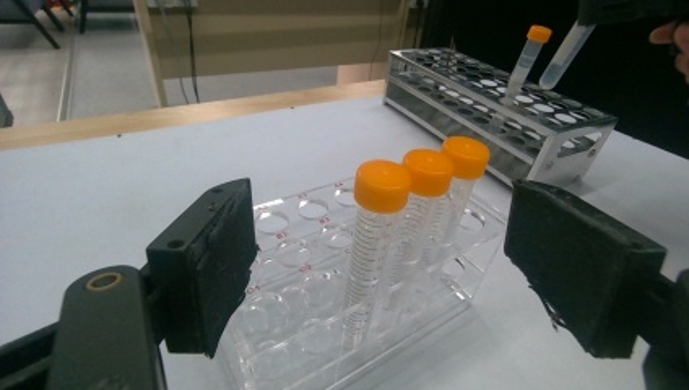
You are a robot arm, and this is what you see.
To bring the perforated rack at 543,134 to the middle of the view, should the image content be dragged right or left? Left.
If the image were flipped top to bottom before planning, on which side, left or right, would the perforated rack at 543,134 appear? Right.
